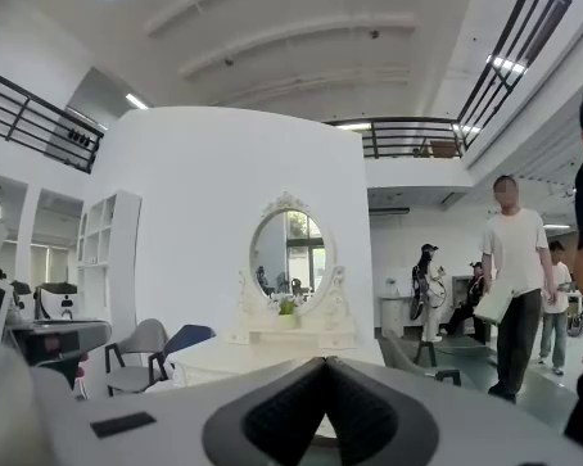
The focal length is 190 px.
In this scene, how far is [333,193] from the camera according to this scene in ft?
3.735

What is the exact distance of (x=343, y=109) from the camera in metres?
4.431

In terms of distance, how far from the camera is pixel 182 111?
1816 millimetres

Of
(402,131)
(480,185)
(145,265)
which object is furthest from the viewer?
(402,131)

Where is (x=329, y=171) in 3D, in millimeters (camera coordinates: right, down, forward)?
(225, -385, 1180)

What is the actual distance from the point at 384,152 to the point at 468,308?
3191 millimetres

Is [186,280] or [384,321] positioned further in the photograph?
[384,321]

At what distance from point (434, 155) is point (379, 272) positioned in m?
2.300

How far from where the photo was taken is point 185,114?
1778mm

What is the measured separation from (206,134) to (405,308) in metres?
3.815

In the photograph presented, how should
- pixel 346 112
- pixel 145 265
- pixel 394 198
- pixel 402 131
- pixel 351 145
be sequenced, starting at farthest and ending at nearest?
pixel 346 112 > pixel 394 198 > pixel 402 131 > pixel 145 265 > pixel 351 145

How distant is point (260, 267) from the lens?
3.892 feet

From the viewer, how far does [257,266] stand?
1191mm

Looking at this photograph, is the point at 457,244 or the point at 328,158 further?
the point at 457,244

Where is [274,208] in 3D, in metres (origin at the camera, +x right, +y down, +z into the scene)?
(-0.104, -0.146, 1.176)

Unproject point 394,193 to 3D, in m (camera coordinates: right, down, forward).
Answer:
(1.804, -0.758, 3.164)

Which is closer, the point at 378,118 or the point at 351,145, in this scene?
the point at 351,145

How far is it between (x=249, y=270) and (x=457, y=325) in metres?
3.908

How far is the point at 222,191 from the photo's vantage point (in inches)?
53.80

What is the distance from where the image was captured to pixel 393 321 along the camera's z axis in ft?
9.393

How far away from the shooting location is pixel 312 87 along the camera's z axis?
4629mm

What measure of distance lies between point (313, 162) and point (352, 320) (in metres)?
0.975

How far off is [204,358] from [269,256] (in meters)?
0.663
